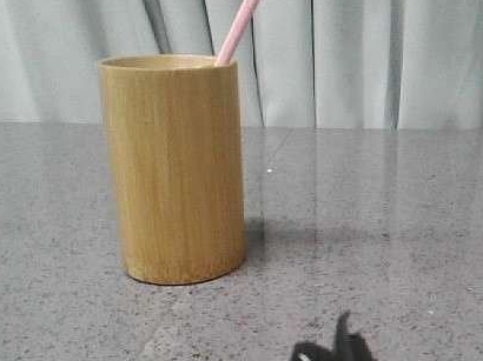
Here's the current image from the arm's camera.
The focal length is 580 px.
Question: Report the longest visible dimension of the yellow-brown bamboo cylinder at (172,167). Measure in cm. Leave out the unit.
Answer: 15.0

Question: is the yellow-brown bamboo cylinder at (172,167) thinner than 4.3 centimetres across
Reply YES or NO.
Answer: NO

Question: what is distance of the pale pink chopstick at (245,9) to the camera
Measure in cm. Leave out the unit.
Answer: 32.9

